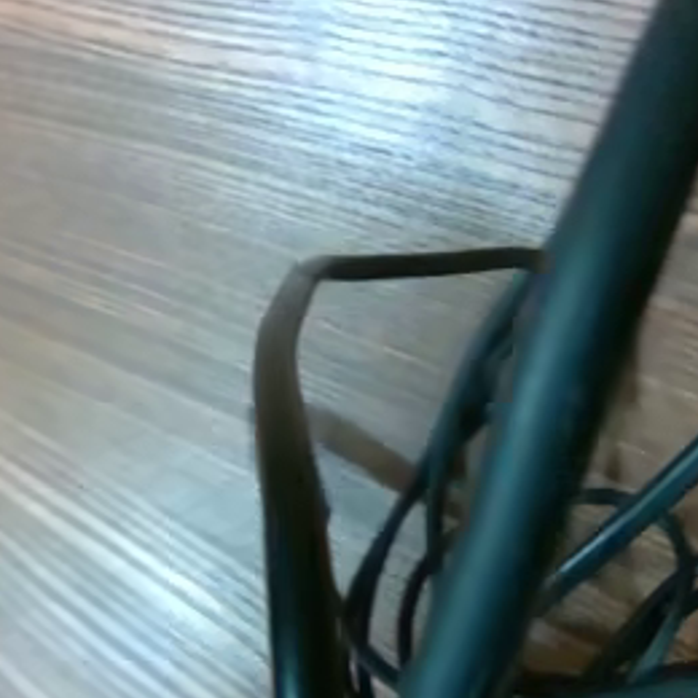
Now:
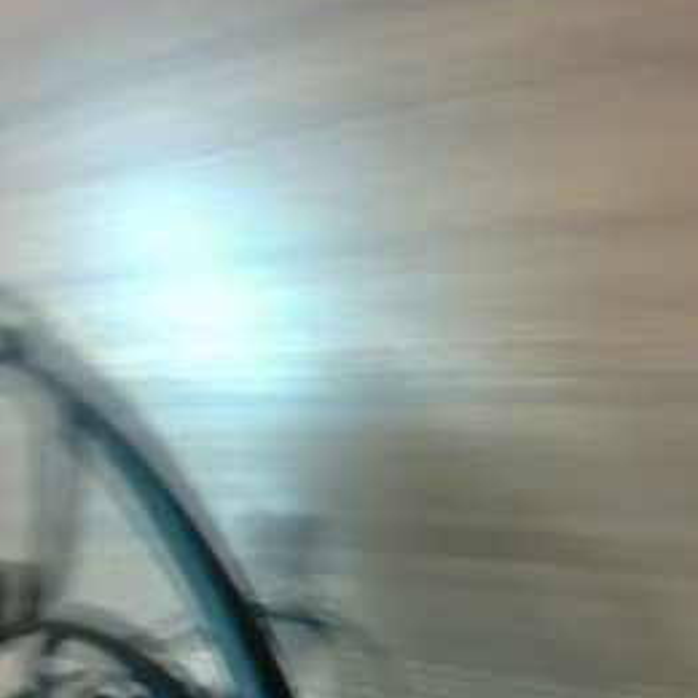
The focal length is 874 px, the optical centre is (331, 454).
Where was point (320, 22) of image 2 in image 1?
out of view
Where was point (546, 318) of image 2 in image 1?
out of view
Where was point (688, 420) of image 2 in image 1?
out of view
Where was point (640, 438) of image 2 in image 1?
out of view
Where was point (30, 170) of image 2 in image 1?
out of view
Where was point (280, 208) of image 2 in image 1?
out of view
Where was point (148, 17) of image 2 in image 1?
out of view
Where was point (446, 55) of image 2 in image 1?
out of view
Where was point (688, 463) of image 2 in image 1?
out of view
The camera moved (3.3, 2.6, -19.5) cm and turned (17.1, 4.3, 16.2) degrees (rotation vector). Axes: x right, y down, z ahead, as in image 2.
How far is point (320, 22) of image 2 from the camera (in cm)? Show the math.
In image 1: out of view, so can't triangulate
Estimated depth ≈ 39.0 cm
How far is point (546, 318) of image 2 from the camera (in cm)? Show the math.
In image 1: out of view, so can't triangulate
Estimated depth ≈ 34.8 cm
